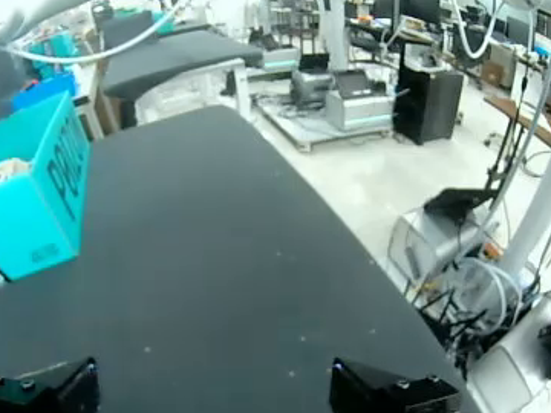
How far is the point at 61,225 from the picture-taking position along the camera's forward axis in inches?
14.58

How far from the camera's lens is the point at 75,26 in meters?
3.608

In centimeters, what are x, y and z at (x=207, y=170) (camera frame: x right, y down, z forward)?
(-11.7, -6.4, 55.8)

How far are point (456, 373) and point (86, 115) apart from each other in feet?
4.951

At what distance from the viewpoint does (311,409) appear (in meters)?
0.255

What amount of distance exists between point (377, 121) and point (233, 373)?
6.852ft

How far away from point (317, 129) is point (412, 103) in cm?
70.3

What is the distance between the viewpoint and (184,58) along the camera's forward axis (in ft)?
4.329

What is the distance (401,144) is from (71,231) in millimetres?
2155

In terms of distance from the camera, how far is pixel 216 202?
0.488 m

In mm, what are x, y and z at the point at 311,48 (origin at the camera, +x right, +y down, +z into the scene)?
(476, -1808, 3388)

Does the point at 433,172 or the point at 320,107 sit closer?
the point at 433,172

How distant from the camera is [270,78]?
3.175 m

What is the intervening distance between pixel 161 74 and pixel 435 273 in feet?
4.200

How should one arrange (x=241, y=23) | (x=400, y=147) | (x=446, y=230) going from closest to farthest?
(x=446, y=230) → (x=400, y=147) → (x=241, y=23)

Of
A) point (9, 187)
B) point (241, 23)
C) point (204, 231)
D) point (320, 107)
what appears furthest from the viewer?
point (241, 23)

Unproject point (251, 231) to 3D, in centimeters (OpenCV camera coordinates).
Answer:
(-3.2, 3.4, 43.5)

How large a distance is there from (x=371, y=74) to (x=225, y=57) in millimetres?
1314

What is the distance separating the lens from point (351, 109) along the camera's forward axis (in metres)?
1.957

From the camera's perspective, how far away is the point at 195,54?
138.0 centimetres

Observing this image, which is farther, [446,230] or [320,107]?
[320,107]

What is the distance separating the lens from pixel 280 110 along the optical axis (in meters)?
2.348

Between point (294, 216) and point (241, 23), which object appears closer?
point (294, 216)
